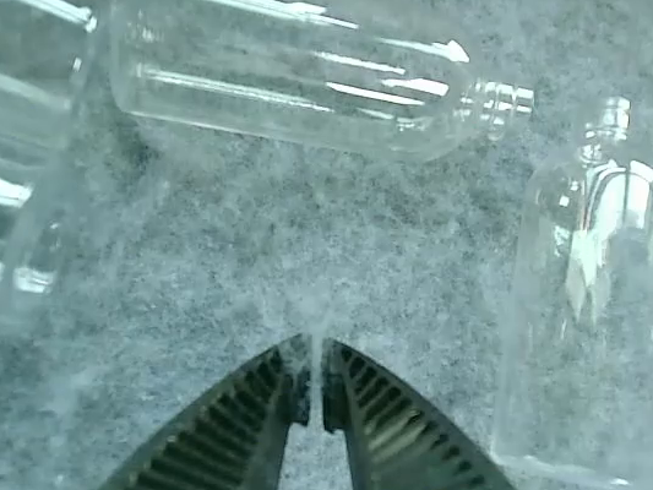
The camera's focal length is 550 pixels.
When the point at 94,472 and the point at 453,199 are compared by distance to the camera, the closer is the point at 94,472.
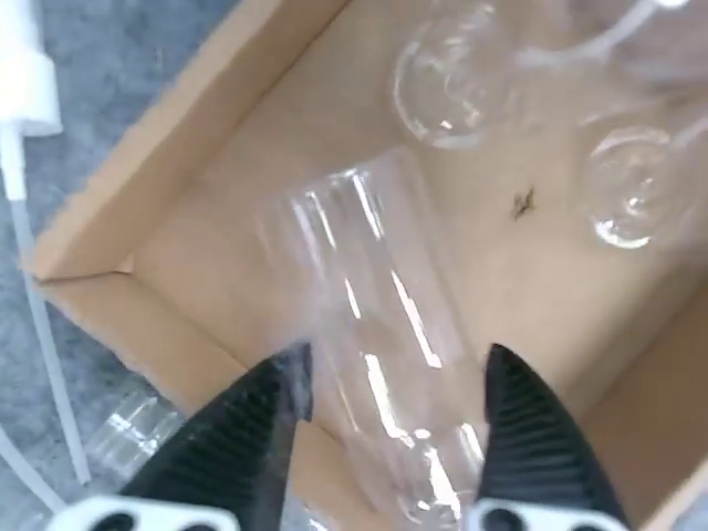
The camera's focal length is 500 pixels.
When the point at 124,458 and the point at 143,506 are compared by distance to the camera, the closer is the point at 143,506.
